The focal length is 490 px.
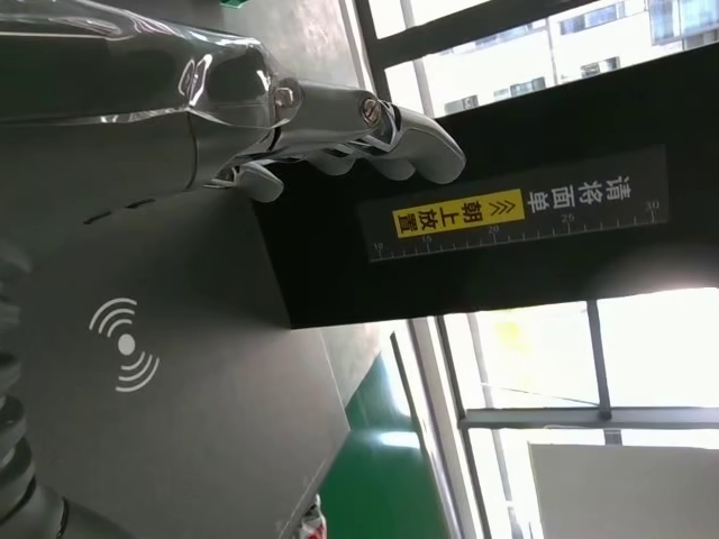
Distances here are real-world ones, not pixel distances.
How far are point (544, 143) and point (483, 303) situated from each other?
0.132 meters

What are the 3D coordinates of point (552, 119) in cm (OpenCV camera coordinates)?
(13.2, -10.3, 33.8)

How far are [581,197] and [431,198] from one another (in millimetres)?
106

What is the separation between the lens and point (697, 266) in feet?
1.123

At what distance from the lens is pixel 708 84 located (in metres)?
0.307

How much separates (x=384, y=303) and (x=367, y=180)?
0.359 feet

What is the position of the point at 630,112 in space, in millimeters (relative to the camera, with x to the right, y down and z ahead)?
(178, -103, 324)

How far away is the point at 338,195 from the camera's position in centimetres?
40.5

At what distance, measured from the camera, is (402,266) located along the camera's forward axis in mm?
408

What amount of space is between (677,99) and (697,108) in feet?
0.041

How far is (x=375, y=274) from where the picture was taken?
0.420 meters

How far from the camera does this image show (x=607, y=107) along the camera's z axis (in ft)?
1.071

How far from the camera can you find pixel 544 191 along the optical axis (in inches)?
13.96

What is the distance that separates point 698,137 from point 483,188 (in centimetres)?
13.6

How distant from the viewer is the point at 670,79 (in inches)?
12.27

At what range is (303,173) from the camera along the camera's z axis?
1.349 feet

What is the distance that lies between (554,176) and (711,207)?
10.0 centimetres

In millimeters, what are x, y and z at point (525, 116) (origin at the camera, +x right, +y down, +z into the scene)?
(115, -107, 342)
